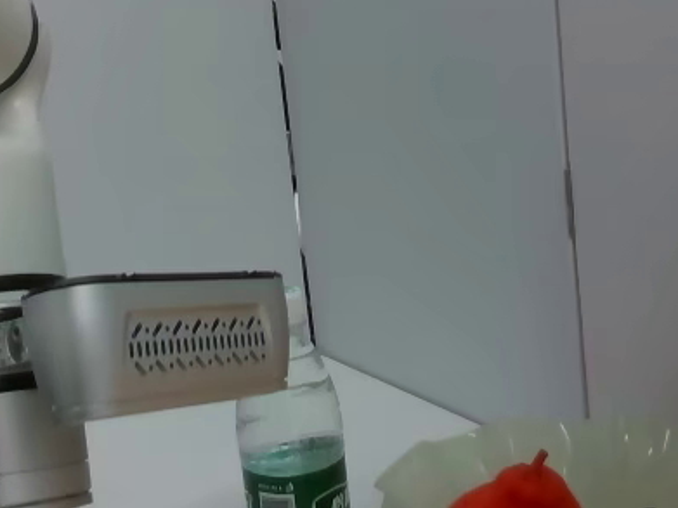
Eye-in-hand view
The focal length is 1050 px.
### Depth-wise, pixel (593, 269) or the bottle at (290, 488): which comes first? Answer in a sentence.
For pixel (593, 269) versus the bottle at (290, 488), closer to the camera is the bottle at (290, 488).

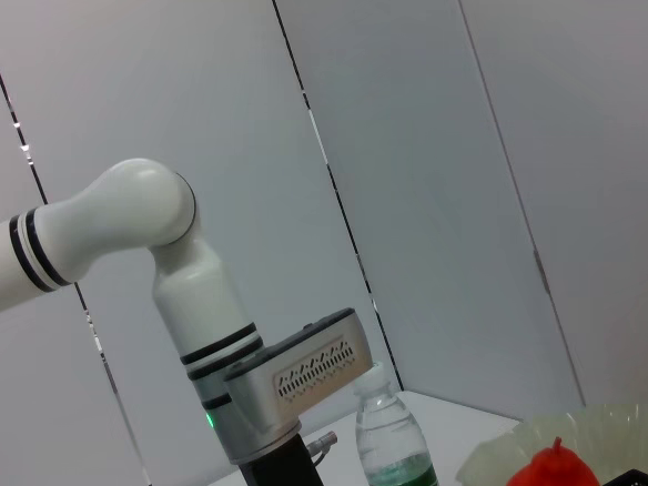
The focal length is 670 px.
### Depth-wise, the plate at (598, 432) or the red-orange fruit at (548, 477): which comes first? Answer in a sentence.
For the plate at (598, 432) versus the red-orange fruit at (548, 477), closer to the camera is the red-orange fruit.

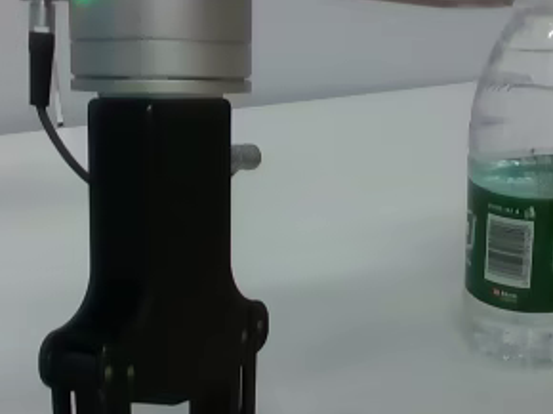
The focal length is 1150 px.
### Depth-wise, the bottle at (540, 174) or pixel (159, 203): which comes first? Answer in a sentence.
For the bottle at (540, 174) versus pixel (159, 203), closer to the camera is pixel (159, 203).

